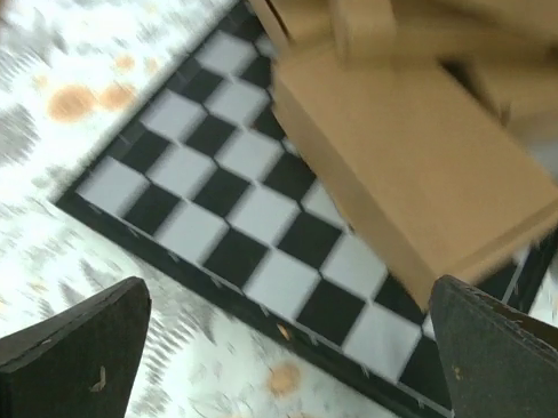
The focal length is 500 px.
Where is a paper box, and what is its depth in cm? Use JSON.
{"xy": [555, 98], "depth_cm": 30.0}
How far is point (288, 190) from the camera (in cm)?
34.3
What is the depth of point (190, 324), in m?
0.33
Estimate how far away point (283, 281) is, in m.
0.32
